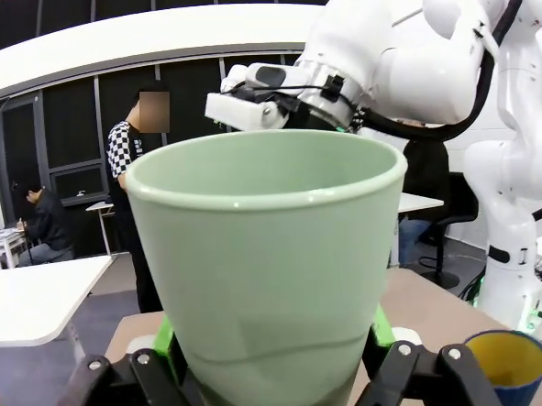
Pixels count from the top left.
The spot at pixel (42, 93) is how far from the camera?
3.72 m
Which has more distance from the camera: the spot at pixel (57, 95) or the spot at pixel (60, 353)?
the spot at pixel (57, 95)
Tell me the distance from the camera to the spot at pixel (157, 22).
3.77 m
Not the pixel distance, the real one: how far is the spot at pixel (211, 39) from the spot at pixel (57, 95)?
2.28 m
